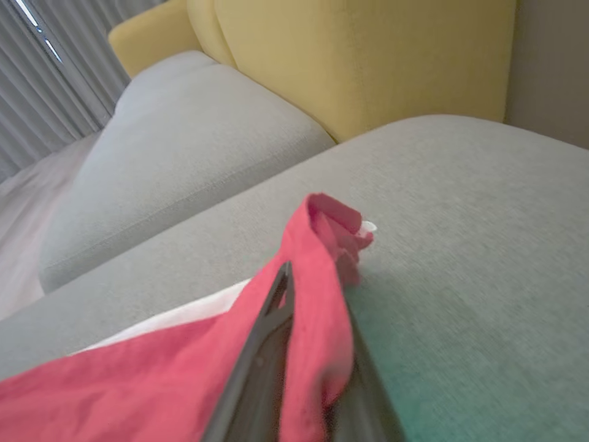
- Where along the depth axis is the cloth seen at (154, 369), counting from the camera? Round it.
- about 17 cm
- Where along the depth axis is the spot at (434, 388), counting from the camera? Round it.
- about 13 cm
- Where along the depth axis is the spot at (146, 253), counting from the camera? Round it.
- about 30 cm
- Where along the depth axis is the spot at (58, 267), counting from the camera? Round it.
- about 48 cm
- Where along the depth axis is the spot at (402, 216), counting from the camera? Round it.
- about 23 cm
- Where along the depth axis is the spot at (32, 44), counting from the camera? Round it.
- about 269 cm
- Depth of the spot at (19, 70) from the viewer? Round it.
- about 274 cm
- How far does the spot at (84, 16) lie from the point of view of this shot? Round it.
- about 272 cm
